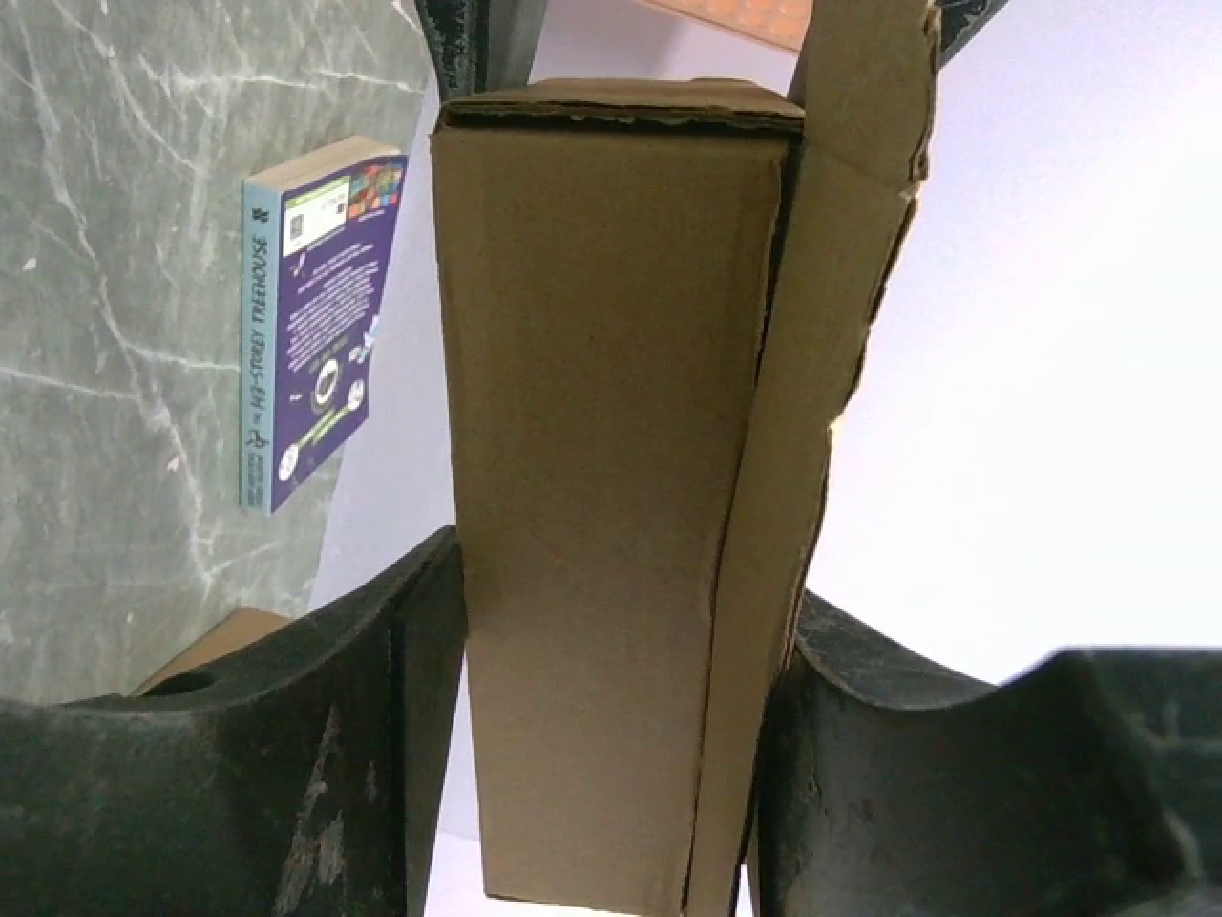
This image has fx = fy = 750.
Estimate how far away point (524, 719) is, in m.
0.15
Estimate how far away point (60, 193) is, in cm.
23.9
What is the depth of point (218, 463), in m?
0.40
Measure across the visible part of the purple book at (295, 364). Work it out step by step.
Real size ≈ 21.2 cm
Edge pixels: (273, 510), (329, 145)
Apparent size = sqrt((329 - 273)^2 + (510 - 145)^2) = 369 px
